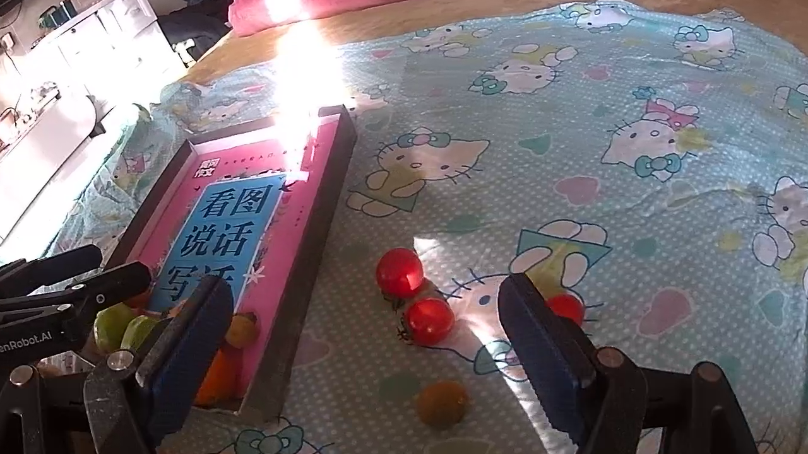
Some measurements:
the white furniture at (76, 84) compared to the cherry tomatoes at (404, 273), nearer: cherry tomatoes
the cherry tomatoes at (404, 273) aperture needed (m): 0.031
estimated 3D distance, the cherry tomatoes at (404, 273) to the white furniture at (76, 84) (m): 1.486
